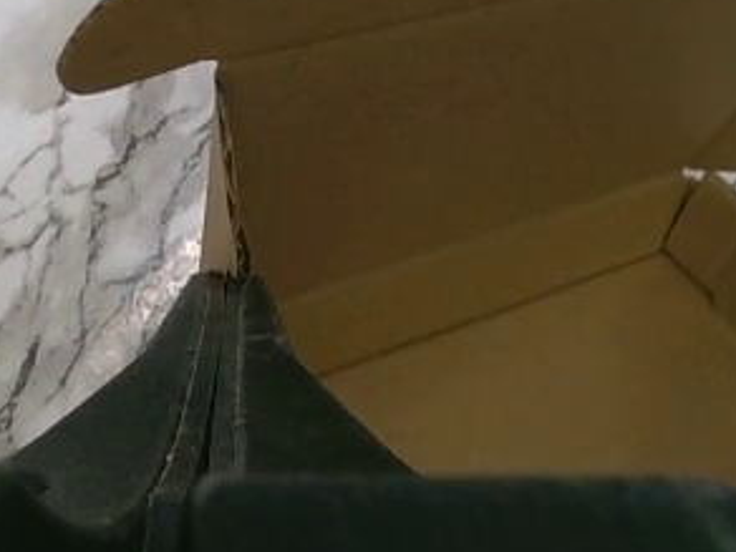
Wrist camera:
Query: Compared with the point at [39, 530], is the point at [709, 197] closer to the camera? Write 1 for yes and 0 for no.
Result: 0
Query: Compared with the point at [626, 333], is the point at [414, 76] closer to the camera? Write 1 for yes and 0 for no.
Result: 1
Query: Distance between the point at [414, 76] and the point at [626, 333] please
(Unit: m)
Result: About 0.113 m.
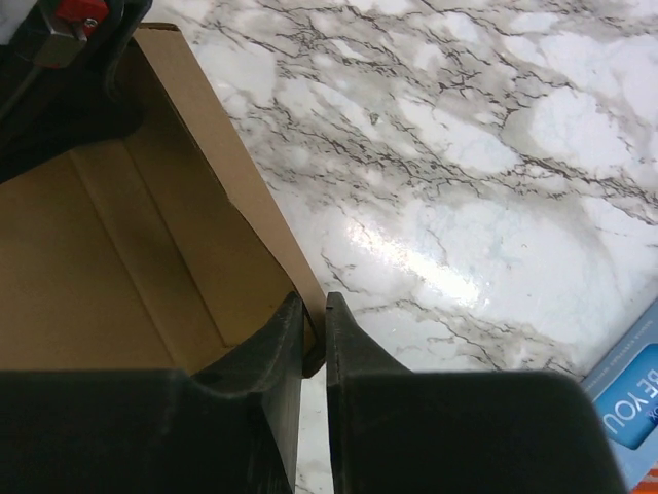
Query: Compared with the point at [228, 231], is the point at [256, 477] closer to the camera? Write 1 for yes and 0 for no.
Result: 1
Query: Compared with the point at [423, 20], is the point at [473, 453] closer to the camera? Write 1 for yes and 0 for no.
Result: 1
Query: Distance between the point at [256, 477] and the point at [184, 362] please
(Unit: m)
Result: About 0.143 m.
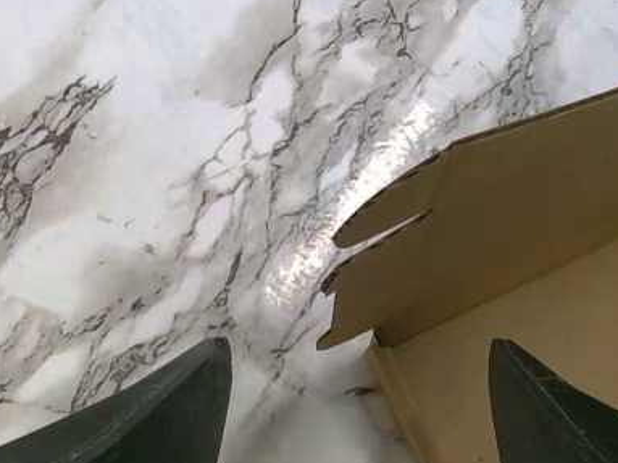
Query: Compared with the point at [139, 128], is the point at [413, 299] closer to the camera? Write 1 for yes and 0 for no.
Result: 1
Query: Distance between the point at [413, 299] and the point at [139, 128] please
(Unit: m)
Result: About 0.115 m.
